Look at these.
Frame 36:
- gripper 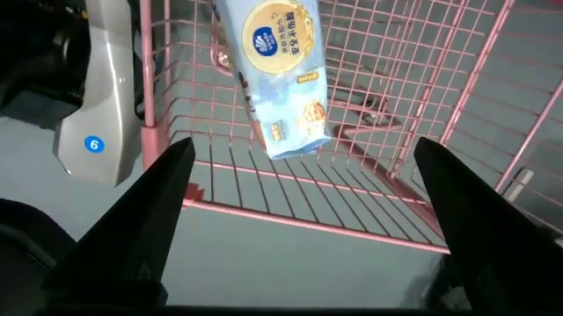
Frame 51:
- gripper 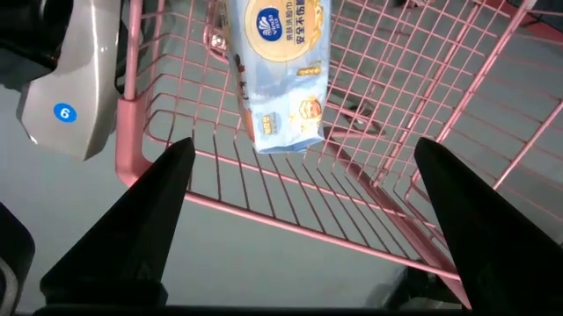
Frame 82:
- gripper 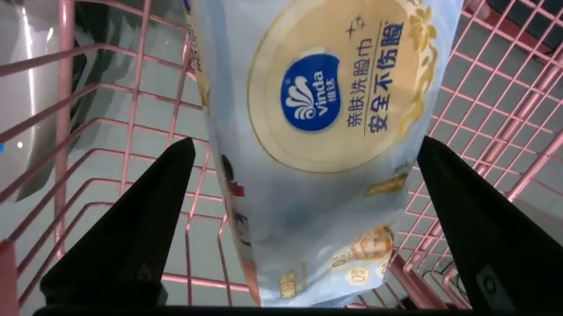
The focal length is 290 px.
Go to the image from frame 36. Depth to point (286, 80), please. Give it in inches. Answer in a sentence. Looking through the camera, point (286, 80) is about 9.6in away.
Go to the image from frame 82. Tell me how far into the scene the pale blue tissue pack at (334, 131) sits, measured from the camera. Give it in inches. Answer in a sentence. The z-distance from the camera to the pale blue tissue pack at (334, 131) is 3.5in.
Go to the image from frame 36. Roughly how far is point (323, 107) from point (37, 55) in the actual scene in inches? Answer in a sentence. Point (37, 55) lies at a distance from point (323, 107) of about 29.4in.
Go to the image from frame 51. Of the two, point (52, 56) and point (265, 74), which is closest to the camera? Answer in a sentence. Point (52, 56) and point (265, 74) differ in depth, and the closer of them is point (265, 74).
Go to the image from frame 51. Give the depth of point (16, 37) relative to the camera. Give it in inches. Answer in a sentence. The distance from the camera to point (16, 37) comes out to 24.3in.
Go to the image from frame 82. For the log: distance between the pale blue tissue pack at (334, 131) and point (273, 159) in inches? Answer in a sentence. A string stretched from the pale blue tissue pack at (334, 131) to point (273, 159) would measure 0.8in.
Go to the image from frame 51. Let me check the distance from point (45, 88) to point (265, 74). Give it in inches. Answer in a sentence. The 3D distance between point (45, 88) and point (265, 74) comes to 27.5in.
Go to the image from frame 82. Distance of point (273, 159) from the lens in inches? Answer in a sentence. The distance from the camera to point (273, 159) comes out to 3.6in.
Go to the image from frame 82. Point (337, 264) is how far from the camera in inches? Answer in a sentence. The distance from the camera to point (337, 264) comes out to 4.7in.
